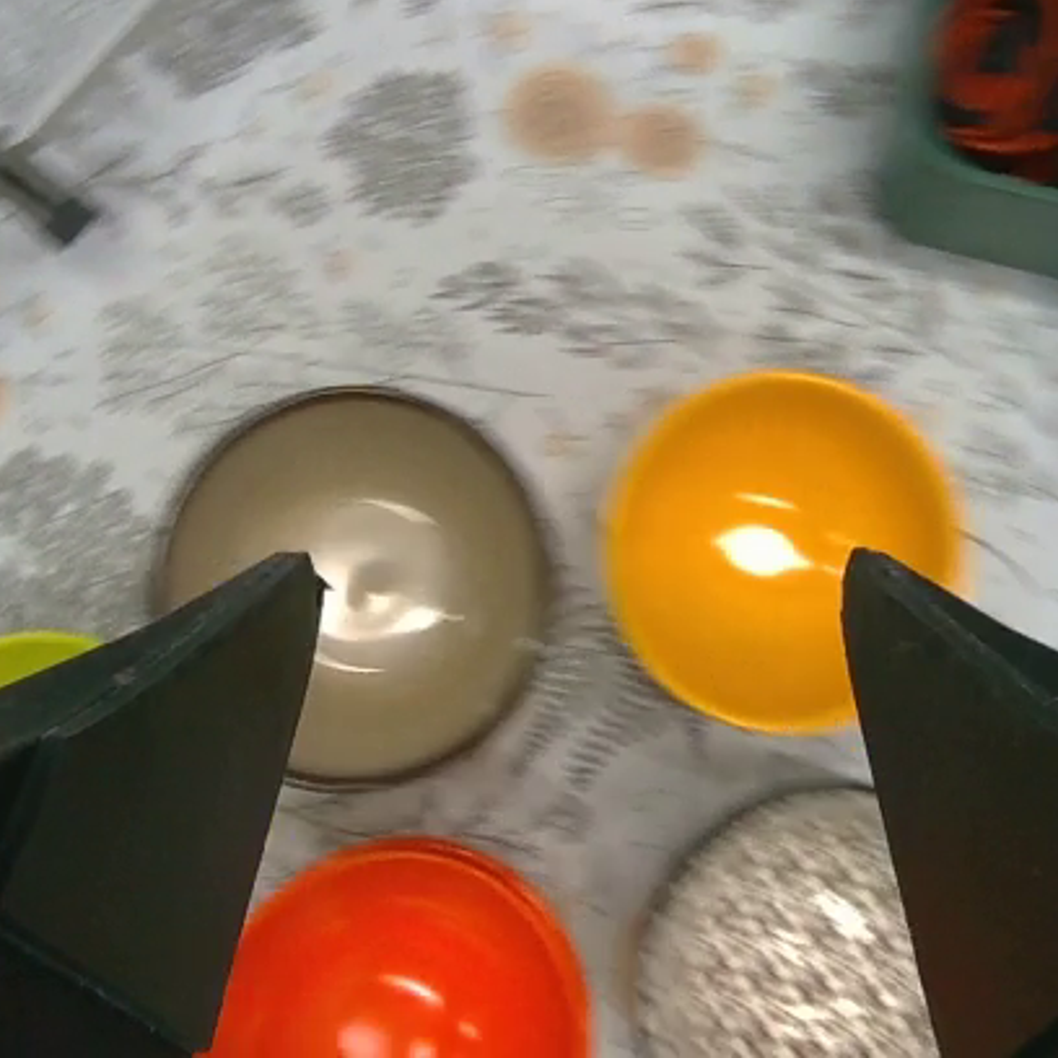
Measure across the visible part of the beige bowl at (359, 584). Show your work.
Actual size: about 10.9 cm
Opposite edges: (237, 427), (491, 725)
Apparent size = sqrt((491 - 237)^2 + (725 - 427)^2) = 392 px
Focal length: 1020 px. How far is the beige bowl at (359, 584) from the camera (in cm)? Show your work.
Distance = focal length * actual size / apparent size = 1020 * 10.9 / 392 = 28.4 cm
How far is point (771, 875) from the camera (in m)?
0.326
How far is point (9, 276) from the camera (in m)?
0.386
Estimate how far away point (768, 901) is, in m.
0.326
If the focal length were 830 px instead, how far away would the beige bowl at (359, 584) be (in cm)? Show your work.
Distance = focal length * actual size / apparent size = 830 * 10.9 / 392 = 23.1 cm
